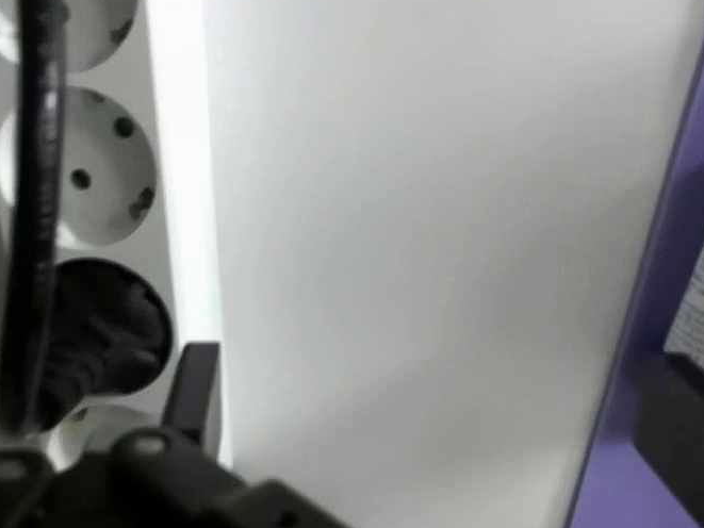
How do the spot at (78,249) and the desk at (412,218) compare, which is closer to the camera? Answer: spot at (78,249)
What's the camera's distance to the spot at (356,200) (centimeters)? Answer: 22.5
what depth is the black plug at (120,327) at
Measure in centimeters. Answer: 19.1
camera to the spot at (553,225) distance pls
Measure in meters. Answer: 0.224
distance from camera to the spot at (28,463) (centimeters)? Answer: 10.5
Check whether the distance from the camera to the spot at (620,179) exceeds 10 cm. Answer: yes
